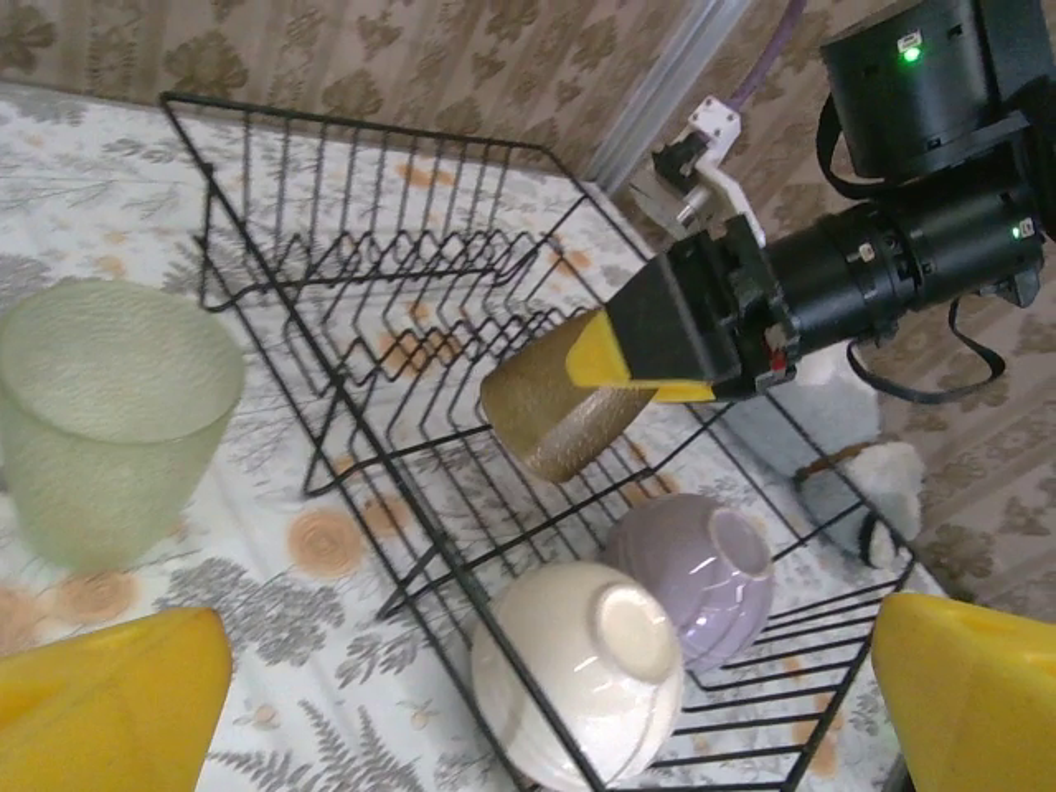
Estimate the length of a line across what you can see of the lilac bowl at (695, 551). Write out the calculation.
Physical size ≈ 10.3 cm
Edges: (648, 504), (755, 640)
Size in pixels = √((755 - 648)² + (640 - 504)²) = 173 px
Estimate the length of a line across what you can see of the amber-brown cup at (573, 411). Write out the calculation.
Physical size ≈ 6.5 cm
Edges: (524, 346), (602, 449)
Size in pixels = √((602 - 524)² + (449 - 346)²) = 129 px
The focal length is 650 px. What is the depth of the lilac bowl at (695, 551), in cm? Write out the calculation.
Distance = focal length · physical size / size in pixels = 650 · 10.3 / 173 = 38.7 cm
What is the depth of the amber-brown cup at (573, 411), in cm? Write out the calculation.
Distance = focal length · physical size / size in pixels = 650 · 6.5 / 129 = 32.8 cm
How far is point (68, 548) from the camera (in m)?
0.260
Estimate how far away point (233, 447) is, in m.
0.358
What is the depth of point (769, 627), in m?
0.466
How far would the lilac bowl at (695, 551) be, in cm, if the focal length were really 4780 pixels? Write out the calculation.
Distance = focal length · physical size / size in pixels = 4780 · 10.3 / 173 = 284.6 cm
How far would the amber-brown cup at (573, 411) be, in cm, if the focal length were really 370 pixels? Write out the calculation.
Distance = focal length · physical size / size in pixels = 370 · 6.5 / 129 = 18.6 cm
